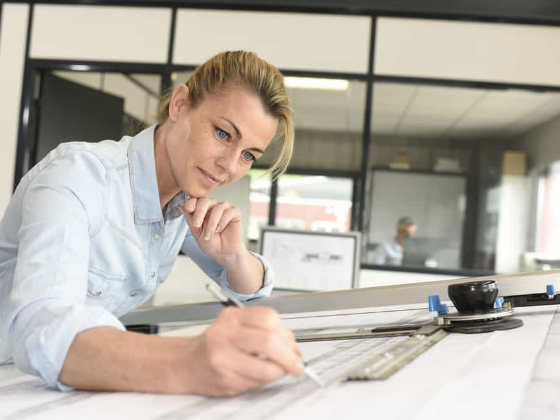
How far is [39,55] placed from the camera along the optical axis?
4.30m

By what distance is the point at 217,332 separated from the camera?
19.2 inches

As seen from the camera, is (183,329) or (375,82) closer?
(183,329)

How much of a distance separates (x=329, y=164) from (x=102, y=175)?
11.5ft

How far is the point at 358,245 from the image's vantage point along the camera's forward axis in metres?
3.54

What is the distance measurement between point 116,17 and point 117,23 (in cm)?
4

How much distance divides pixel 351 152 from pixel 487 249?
1.23 m

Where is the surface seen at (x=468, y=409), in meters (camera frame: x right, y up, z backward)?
(0.13, -0.14, -0.40)

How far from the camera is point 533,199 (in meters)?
4.26

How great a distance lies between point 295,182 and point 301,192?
9 cm

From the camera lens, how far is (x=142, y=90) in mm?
4923

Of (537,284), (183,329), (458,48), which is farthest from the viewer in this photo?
(458,48)

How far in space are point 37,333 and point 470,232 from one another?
406 cm

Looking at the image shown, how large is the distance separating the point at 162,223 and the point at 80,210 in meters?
0.27

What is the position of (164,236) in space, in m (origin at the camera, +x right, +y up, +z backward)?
(-0.21, -0.05, -1.06)

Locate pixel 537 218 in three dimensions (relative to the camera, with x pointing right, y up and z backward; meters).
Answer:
(1.90, -0.06, -4.24)

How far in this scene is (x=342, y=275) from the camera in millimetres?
3561

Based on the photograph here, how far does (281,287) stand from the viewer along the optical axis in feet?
12.0

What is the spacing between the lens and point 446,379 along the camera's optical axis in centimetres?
48

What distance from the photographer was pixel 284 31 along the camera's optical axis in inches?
161

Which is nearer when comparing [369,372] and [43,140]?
[369,372]

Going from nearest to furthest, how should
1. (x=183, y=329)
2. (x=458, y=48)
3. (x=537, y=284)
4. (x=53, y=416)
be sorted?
1. (x=53, y=416)
2. (x=537, y=284)
3. (x=183, y=329)
4. (x=458, y=48)
